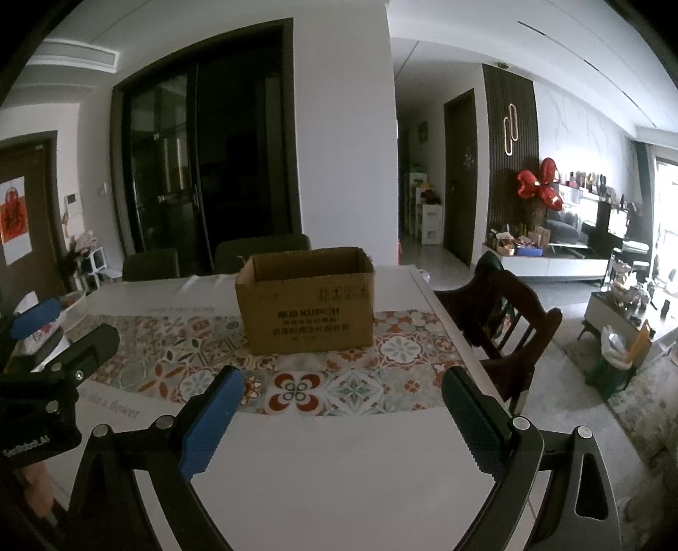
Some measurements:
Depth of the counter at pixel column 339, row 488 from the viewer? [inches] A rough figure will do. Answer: 9in.
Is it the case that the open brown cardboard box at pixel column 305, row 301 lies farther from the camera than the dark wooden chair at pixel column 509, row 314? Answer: No.
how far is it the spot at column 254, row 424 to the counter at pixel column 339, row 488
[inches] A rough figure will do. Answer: 6in.
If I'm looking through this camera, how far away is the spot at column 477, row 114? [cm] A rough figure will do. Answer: 195cm.
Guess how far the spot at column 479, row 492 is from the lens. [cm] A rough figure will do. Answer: 20cm.
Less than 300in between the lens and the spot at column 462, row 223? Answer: Yes.
